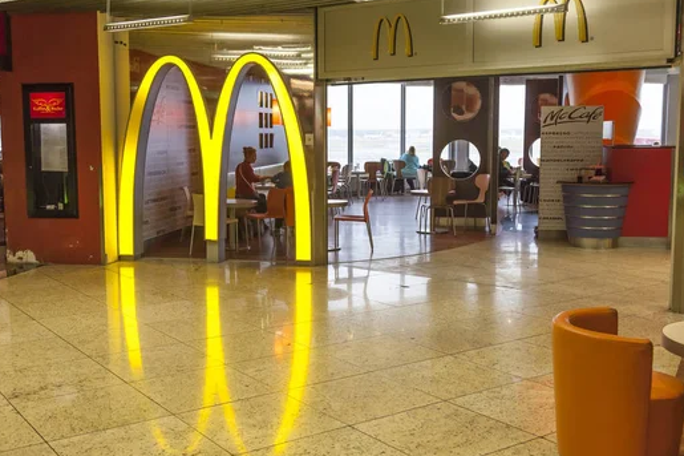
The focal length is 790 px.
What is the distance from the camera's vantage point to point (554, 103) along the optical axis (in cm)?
1850

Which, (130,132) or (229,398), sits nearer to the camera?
(229,398)

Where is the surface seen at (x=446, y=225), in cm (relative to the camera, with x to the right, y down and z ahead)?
(177, -4, 1325)

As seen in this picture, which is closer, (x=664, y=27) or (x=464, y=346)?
(x=464, y=346)

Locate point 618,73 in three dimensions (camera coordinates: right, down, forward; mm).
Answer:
(5208, -2904, 14754)

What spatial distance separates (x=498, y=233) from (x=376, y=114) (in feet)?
35.2

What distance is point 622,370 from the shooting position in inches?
128

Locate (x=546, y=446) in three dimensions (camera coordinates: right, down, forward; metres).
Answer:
(1.02, 1.08, 3.88)

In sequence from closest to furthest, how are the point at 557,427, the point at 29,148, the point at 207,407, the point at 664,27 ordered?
1. the point at 557,427
2. the point at 207,407
3. the point at 664,27
4. the point at 29,148

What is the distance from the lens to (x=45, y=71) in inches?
365

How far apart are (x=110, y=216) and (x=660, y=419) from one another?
25.0ft

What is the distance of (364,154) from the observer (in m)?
23.0

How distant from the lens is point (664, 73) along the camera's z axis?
1948 centimetres

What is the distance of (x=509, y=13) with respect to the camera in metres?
6.90

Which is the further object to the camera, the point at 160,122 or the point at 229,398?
the point at 160,122

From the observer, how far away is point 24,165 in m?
9.48

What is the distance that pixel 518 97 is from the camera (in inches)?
842

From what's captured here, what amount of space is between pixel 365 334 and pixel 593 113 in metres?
6.78

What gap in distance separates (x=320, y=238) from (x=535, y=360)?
4355 mm

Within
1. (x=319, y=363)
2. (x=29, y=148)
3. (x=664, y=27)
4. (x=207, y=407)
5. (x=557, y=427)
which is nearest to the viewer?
(x=557, y=427)

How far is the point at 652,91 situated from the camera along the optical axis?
21.4 metres

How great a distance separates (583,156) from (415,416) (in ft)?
26.5

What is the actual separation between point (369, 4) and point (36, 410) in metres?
5.80
